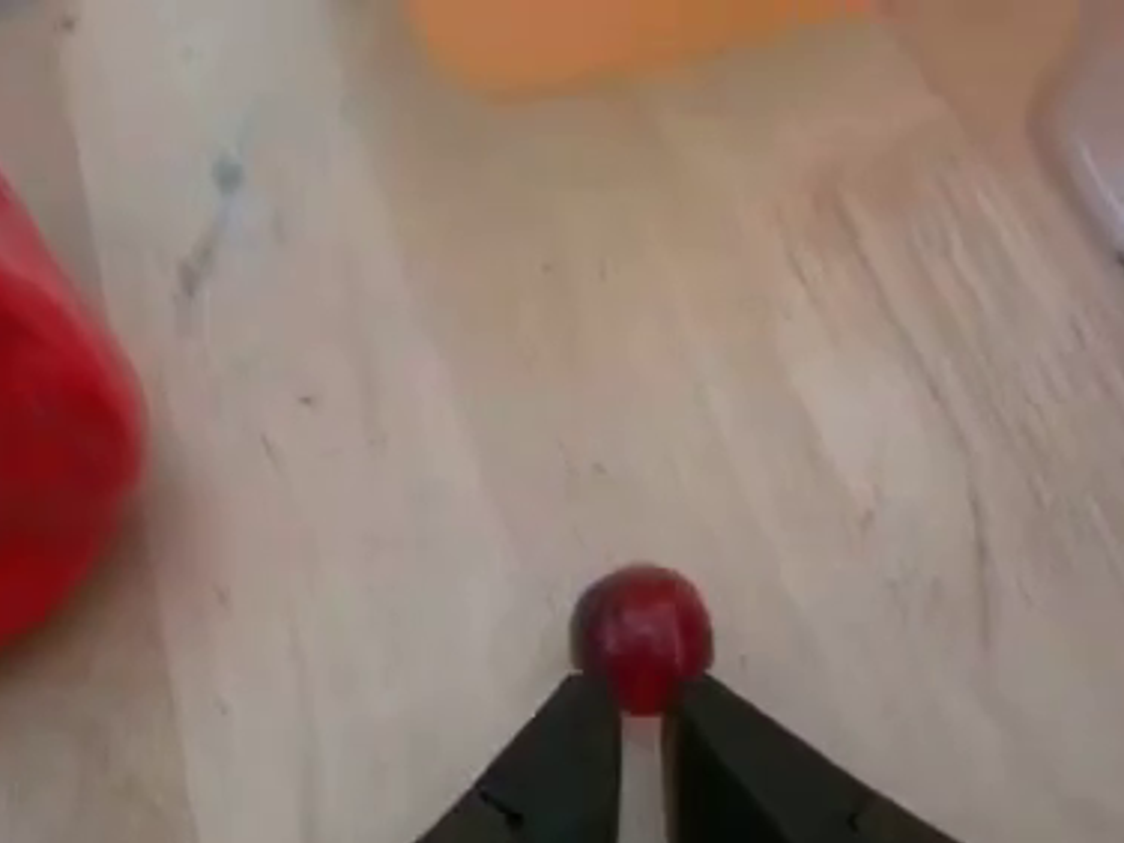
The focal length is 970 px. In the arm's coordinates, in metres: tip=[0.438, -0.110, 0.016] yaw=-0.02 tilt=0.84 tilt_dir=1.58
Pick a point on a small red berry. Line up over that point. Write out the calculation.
Small red berry: at (644, 635)
Spot straight below the gripper: (633, 729)
Offset right in the image: about 0.001 m
Offset up in the image: about 0.007 m
Image right, in the arm's axes = (cos(yaw), sin(yaw)) = (cos(-0.02), sin(-0.02)) = (1.000, -0.020)
Image up, in the arm's axes = (-sin(yaw), cos(yaw)) = (0.020, 1.000)
Move = offset right * image right + offset up * image up = 0.001 * (1.000, -0.020) + 0.007 * (0.020, 1.000) = (0.001, 0.007) m
Target = tip + move = (0.438, -0.110) + (0.001, 0.007) = (0.439, -0.103) m
Distance to move = sqrt(0.001^2 + 0.007^2) = 0.007 m
Lined up before moving (within 0.02 m)? 0.007 < 0.02, so yes
